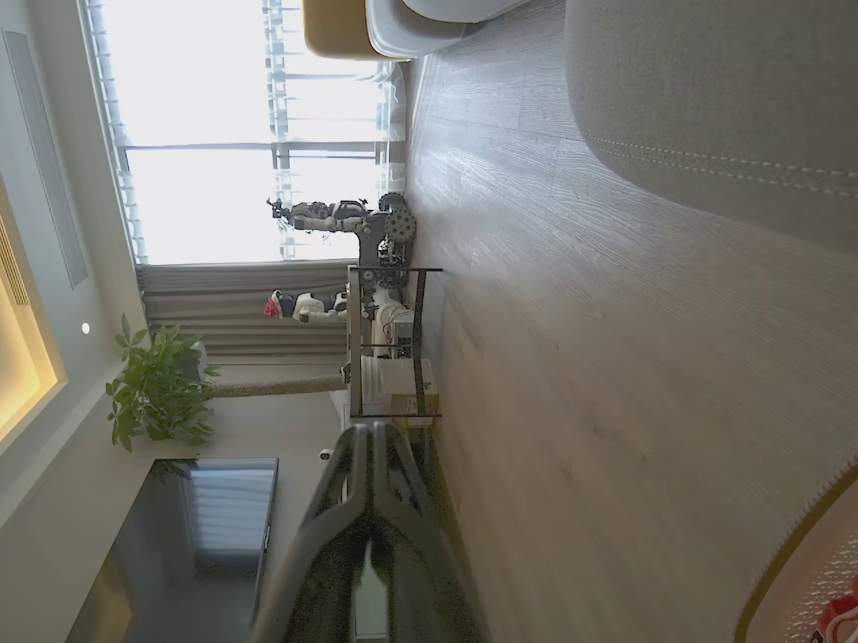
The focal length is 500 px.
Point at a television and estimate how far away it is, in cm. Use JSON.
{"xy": [188, 560], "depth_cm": 262.7}
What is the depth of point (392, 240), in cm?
346.2
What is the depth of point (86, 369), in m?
4.098
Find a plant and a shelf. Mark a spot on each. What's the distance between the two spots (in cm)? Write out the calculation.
Plant: at (158, 390), depth ~ 385.6 cm
Shelf: at (393, 341), depth ~ 316.3 cm
Offset across the image ~ 180.5 cm
Depth offset = 385.6 - 316.3 = 69.3 cm
Distance = sqrt(offset across the image**2 + depth offset**2) = sqrt(180.5**2 + 69.3**2) = 193.3 cm
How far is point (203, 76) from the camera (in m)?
3.712
